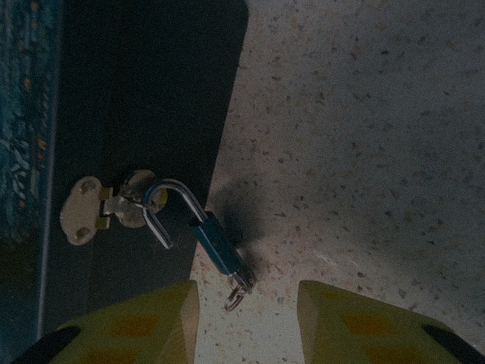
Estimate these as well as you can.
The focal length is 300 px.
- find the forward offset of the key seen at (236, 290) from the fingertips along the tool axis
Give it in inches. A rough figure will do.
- 1 inch.
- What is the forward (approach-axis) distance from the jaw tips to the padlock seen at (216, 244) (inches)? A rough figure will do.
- 1 inch.
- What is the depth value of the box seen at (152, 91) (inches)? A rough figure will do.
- 4 inches.
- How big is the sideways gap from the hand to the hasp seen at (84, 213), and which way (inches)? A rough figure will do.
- Left: 2 inches.
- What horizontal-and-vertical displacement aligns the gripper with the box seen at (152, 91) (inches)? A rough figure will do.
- Left: 1 inch / up: 2 inches.
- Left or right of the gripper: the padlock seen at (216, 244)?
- Left.
